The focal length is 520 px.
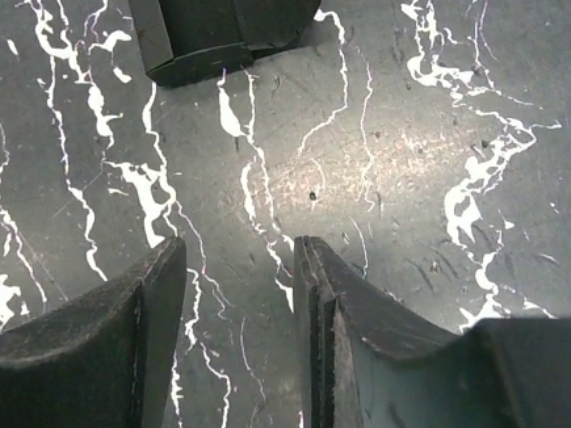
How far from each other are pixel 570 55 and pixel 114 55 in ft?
0.761

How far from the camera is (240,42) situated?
0.246 m

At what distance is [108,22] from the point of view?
0.902 feet

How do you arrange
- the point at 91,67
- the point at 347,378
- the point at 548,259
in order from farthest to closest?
the point at 91,67
the point at 548,259
the point at 347,378

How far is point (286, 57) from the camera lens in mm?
263

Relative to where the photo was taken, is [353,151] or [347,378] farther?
[353,151]

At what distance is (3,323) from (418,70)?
10.14 inches

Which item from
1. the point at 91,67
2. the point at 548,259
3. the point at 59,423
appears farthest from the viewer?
the point at 91,67

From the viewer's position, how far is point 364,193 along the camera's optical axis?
0.258 m

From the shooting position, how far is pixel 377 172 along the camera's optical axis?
0.257 meters

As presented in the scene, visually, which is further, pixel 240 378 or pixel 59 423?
pixel 240 378

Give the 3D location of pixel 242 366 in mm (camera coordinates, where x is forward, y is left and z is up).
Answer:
(263, 22, -77)

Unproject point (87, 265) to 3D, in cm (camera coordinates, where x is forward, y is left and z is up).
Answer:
(27.4, 10.6, -2.8)

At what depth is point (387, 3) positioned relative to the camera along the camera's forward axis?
258mm

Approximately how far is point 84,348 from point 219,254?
7.79 inches

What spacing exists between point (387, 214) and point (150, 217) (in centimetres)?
12.2

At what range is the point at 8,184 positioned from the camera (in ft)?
0.917

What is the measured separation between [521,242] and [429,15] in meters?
0.120

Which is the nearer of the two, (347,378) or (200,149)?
(347,378)

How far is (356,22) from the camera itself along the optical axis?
0.260 m

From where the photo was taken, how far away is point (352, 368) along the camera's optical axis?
7.5 cm

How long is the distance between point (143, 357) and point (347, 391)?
3.4cm

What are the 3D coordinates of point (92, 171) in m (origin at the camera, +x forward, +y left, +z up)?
(0.274, 0.104, 0.023)
